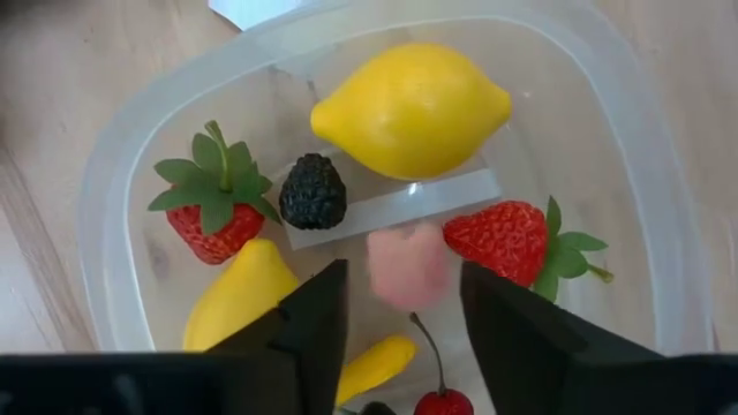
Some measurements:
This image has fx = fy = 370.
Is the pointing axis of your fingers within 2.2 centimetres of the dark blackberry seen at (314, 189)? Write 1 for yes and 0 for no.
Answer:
0
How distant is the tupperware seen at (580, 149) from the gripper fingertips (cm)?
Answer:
13.4 centimetres
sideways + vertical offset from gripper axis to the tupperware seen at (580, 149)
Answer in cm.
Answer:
right by 9.6 centimetres; up by 2.0 centimetres
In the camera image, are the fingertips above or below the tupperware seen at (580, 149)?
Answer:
below
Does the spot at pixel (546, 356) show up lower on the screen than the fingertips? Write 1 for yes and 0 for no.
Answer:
1
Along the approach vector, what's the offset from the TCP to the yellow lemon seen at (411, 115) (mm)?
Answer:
27 millimetres
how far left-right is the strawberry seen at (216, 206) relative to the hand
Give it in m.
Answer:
left by 0.068 metres
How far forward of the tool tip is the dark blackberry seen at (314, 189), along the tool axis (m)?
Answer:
0.029 metres
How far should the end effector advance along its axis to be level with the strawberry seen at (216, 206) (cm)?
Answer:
3.3 centimetres
